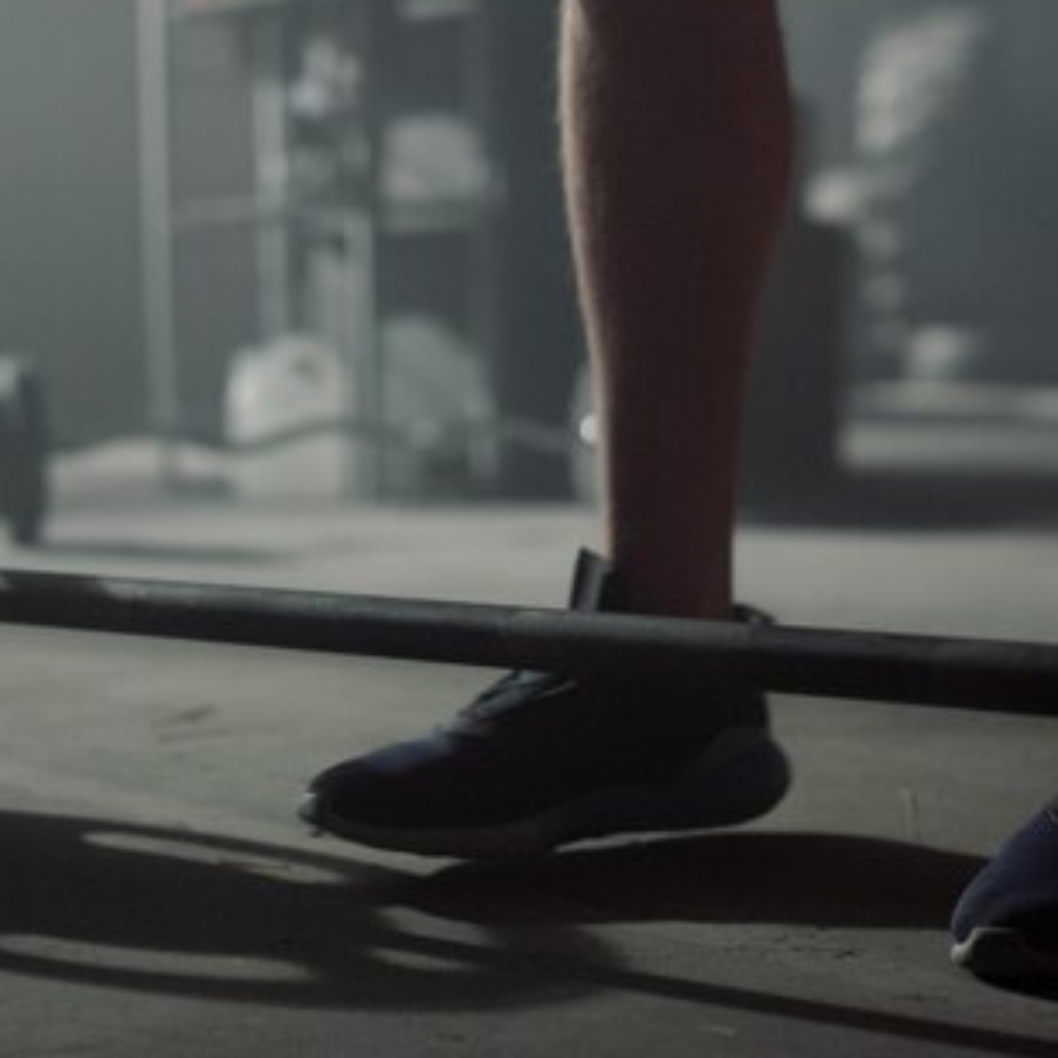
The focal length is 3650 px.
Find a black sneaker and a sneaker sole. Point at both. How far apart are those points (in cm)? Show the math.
Black sneaker: at (561, 764), depth ≈ 216.1 cm
Sneaker sole: at (606, 812), depth ≈ 217.3 cm
Gap across the image ≈ 4.0 cm
Depth gap = 217.3 - 216.1 = 1.2 cm
Total distance = sqrt(gap across the image^2 + depth gap^2) = sqrt(4.0^2 + 1.2^2) = 4.2 cm
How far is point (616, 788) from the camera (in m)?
2.175
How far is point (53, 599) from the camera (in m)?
2.186
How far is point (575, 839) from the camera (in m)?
2.179
